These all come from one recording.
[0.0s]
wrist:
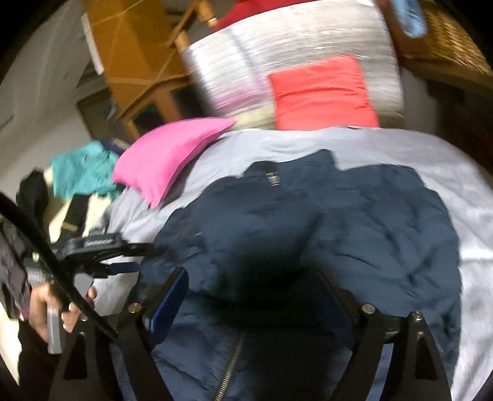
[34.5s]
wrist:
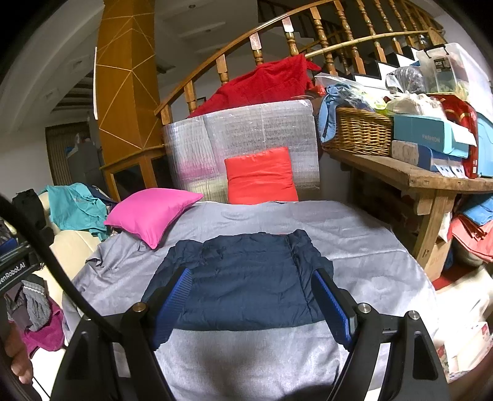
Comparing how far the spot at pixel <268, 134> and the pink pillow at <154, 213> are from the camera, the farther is the spot at pixel <268, 134>.
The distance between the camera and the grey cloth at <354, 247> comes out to 531 millimetres.
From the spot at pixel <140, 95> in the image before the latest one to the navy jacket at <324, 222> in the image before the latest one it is 1012 millimetres.
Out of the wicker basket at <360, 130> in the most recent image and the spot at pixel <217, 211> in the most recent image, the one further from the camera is the spot at pixel <217, 211> in the most recent image.
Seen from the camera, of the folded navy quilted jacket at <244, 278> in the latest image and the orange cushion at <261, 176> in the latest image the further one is the orange cushion.
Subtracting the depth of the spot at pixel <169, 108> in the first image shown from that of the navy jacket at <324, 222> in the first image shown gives -548 millimetres.
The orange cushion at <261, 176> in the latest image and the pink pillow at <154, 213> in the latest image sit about 619 millimetres from each other.
